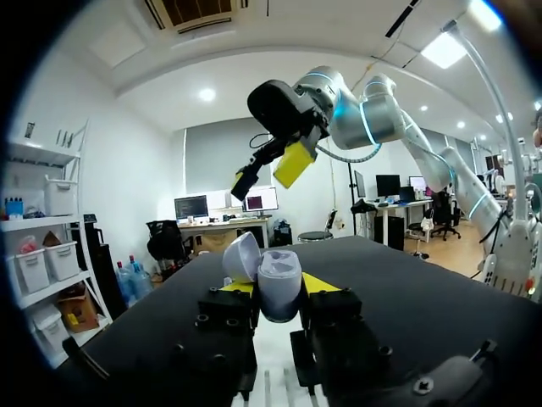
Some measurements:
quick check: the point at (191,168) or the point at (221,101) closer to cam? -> the point at (221,101)
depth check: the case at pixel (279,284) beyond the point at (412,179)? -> no
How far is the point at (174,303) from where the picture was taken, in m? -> about 0.27m
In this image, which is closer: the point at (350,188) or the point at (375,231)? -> the point at (375,231)
